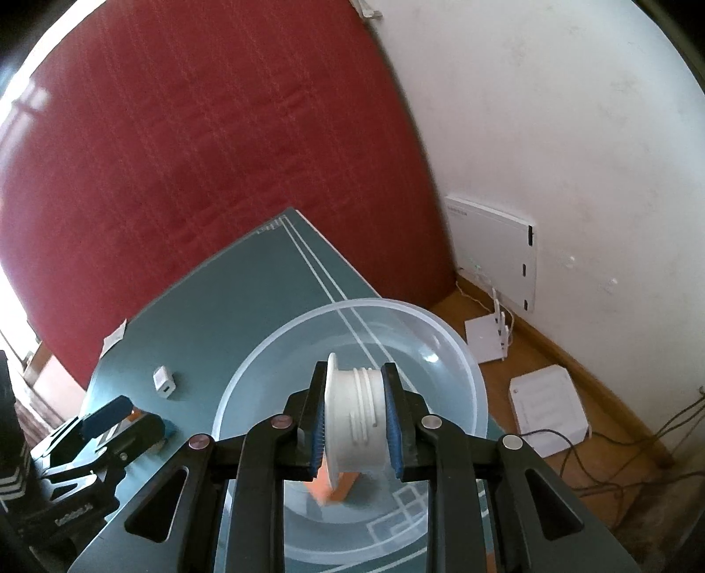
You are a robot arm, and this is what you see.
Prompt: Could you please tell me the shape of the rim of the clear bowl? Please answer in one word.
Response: Round

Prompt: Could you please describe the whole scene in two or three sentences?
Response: A black gripper is seen above a dark green surface with white lines, where a clear bowl contains an orange object. A large red cloth hangs behind the surface, and another black robotic gripper is visible at the left. To the right, white electronic devices and dark cables sit on a brown floor beside a white wall.

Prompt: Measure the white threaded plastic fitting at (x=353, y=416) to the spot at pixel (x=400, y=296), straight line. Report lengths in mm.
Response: 1049 mm

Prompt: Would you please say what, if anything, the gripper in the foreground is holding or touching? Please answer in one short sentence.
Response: It is holding a white, ribbed cylindrical piece with a wider flange at one end.

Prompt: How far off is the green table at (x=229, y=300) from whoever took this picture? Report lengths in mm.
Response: 447 mm

